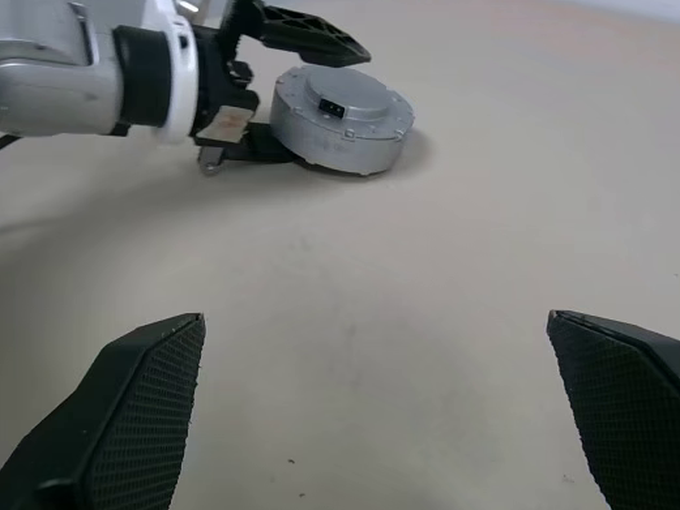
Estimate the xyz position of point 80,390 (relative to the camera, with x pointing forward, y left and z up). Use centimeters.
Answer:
(6.6, 3.5, -1.8)

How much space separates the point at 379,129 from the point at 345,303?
0.117 meters

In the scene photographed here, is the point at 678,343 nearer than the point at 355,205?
Yes

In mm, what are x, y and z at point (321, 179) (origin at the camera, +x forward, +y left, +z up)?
(318, 11, 46)

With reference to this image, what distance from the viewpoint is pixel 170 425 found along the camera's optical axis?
0.079m

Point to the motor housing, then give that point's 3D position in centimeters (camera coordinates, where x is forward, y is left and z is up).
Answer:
[330,137], at (29.5, 0.5, 6.7)

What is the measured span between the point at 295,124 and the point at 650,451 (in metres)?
0.259

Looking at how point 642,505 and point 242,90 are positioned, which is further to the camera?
point 242,90

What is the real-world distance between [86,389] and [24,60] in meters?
0.191

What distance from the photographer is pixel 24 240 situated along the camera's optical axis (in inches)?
10.46

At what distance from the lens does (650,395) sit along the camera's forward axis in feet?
0.239

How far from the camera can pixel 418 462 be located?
17.4cm

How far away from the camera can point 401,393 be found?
0.197 m

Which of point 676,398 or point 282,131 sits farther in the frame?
point 282,131

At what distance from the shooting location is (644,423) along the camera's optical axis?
2.91 inches

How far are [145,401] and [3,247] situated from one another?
9.67 inches

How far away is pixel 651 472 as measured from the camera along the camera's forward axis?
7.1 centimetres

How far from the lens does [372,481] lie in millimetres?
168
